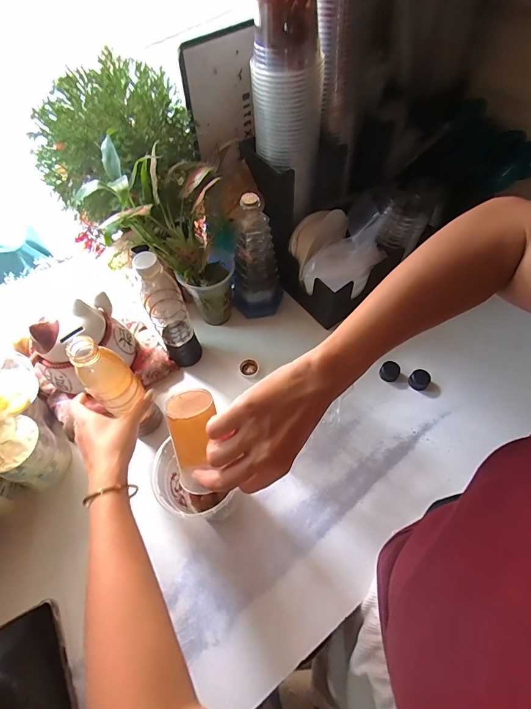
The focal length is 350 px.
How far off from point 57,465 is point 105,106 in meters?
0.479

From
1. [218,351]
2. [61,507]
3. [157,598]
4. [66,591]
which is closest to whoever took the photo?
[157,598]

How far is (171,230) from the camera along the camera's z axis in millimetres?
510

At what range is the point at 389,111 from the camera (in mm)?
560

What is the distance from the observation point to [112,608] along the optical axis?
25.4 centimetres

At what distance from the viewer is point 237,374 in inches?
23.35

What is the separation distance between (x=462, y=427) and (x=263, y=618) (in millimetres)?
383

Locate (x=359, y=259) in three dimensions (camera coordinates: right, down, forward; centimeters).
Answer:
(15.4, -15.5, 58.0)

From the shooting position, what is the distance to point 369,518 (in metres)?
0.473

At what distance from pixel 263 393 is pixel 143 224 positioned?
344 mm

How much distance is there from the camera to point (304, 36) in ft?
1.341

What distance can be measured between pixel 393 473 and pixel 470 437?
137 mm

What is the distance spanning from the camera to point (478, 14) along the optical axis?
0.557 m

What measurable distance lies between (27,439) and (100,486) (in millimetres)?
190

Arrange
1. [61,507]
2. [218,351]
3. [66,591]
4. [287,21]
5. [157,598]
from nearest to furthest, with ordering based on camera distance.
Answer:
[157,598] < [287,21] < [66,591] < [61,507] < [218,351]

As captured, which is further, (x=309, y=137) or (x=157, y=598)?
(x=309, y=137)

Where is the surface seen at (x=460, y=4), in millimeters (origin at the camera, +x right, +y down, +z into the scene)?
(305, -547, 555)

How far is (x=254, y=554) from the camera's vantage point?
45.8 centimetres

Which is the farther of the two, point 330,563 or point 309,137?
point 309,137

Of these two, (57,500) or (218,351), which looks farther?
(218,351)

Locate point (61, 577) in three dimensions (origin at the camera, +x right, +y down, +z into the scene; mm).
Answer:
(-258, 281, 448)

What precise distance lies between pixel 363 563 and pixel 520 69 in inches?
30.54

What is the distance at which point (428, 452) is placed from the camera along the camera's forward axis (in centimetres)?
51.5
